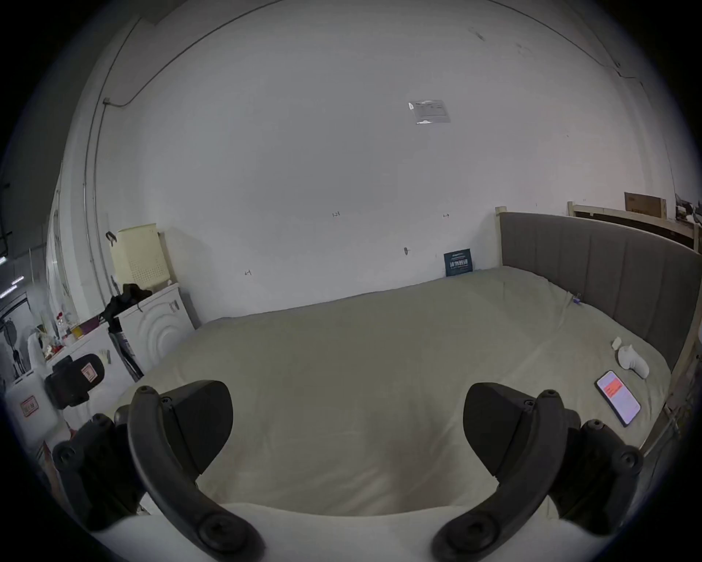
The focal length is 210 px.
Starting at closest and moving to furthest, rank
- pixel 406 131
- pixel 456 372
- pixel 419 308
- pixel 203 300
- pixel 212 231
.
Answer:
pixel 456 372
pixel 419 308
pixel 406 131
pixel 212 231
pixel 203 300

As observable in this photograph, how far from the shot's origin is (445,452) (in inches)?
10.69

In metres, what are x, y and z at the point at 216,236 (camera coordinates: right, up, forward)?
(-0.895, 0.296, 1.179)

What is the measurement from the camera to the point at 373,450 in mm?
318

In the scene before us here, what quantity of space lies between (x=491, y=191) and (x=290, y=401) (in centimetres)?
144.1

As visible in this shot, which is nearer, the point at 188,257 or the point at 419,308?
the point at 419,308

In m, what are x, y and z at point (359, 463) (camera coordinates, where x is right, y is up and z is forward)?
(0.016, -0.346, 0.296)

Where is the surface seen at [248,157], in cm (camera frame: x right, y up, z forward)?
(-62.4, 75.2, 101.9)

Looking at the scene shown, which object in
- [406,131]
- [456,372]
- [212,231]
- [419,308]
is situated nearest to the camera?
[456,372]

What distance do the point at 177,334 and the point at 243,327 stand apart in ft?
1.948

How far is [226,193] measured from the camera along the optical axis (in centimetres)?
109.0

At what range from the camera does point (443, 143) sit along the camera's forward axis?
3.115 ft

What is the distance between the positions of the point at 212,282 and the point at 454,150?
5.906 ft

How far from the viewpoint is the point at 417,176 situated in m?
1.025

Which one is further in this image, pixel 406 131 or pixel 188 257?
pixel 188 257

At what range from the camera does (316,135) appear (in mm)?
975

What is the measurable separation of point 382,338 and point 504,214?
967 millimetres

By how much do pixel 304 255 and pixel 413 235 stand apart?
0.637 m

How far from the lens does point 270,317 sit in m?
1.165

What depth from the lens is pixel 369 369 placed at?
22.14 inches

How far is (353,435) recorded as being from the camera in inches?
14.27

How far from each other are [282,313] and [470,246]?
47.36 inches

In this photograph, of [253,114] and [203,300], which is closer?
[253,114]
